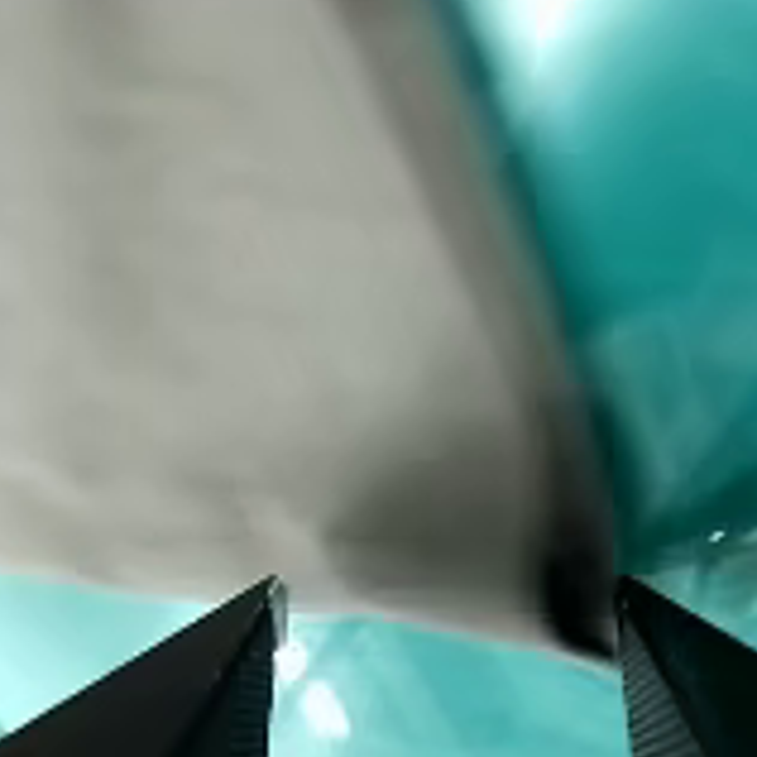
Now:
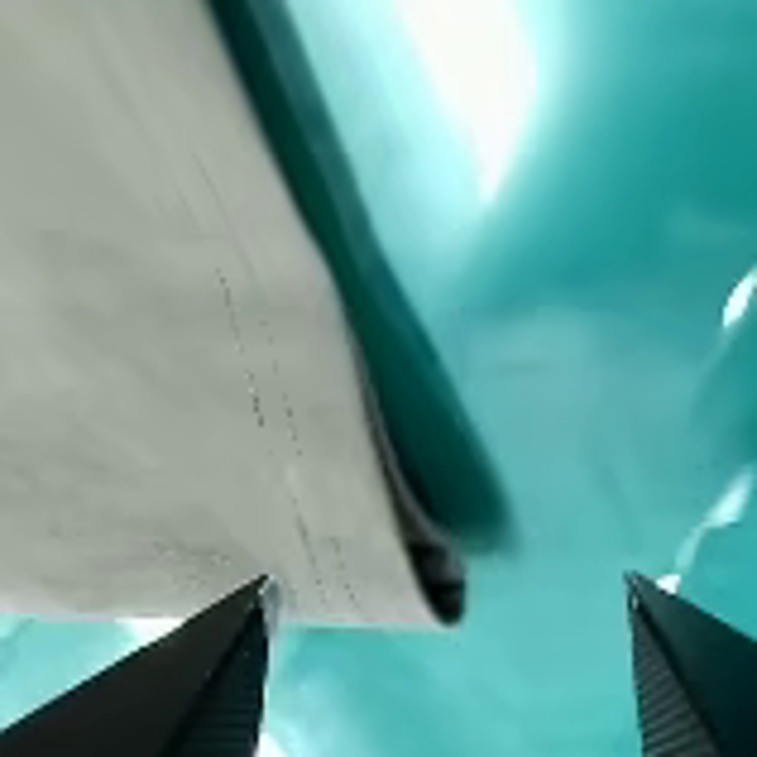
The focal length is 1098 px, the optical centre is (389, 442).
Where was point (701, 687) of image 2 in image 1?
on the gripper
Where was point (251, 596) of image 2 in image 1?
on the gripper
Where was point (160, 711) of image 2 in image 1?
on the gripper
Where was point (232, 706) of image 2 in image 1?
on the gripper
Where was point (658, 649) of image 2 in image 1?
on the gripper
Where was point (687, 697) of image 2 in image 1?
on the gripper
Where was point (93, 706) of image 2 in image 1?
on the gripper
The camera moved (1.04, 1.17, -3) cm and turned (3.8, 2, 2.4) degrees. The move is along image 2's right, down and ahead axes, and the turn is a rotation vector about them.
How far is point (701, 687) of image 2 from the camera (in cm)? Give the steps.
Same point in image 1: it moves with the camera, so can't triangulate
Depth by eye ≈ 13.6 cm
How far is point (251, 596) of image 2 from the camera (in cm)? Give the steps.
Same point in image 1: it moves with the camera, so can't triangulate
Depth by eye ≈ 15.7 cm
